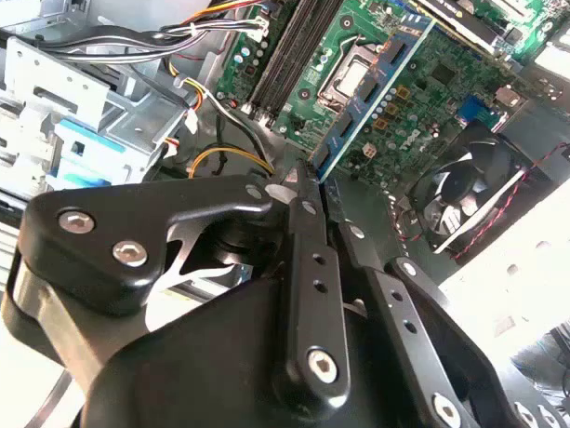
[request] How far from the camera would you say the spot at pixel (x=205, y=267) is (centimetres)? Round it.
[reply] 11 cm
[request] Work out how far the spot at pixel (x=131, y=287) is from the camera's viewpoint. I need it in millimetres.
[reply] 69 mm
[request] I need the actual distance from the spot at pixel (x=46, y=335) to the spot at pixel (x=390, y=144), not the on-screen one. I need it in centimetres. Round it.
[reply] 30 cm
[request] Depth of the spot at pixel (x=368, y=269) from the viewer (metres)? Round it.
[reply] 0.10 m
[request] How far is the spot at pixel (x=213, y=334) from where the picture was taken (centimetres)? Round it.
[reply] 7 cm
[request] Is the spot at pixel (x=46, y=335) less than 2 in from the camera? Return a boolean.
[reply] False
